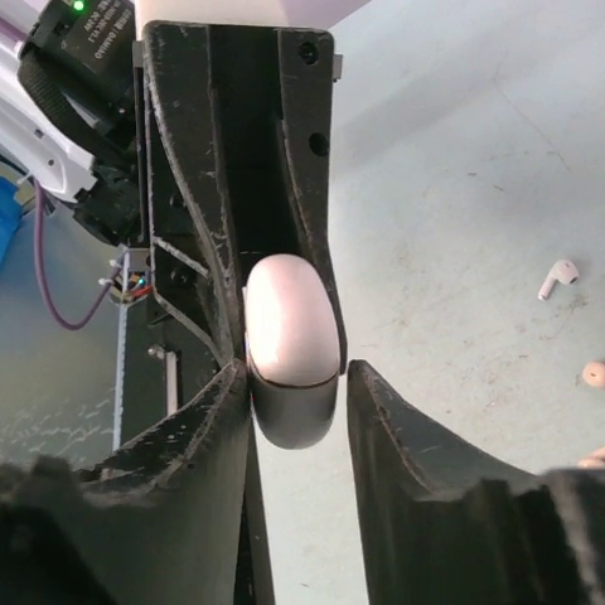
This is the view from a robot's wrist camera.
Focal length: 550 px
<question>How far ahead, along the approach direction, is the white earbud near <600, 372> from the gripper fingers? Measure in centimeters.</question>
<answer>9.3 cm</answer>
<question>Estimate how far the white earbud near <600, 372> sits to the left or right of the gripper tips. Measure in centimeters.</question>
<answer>18.2 cm to the right</answer>
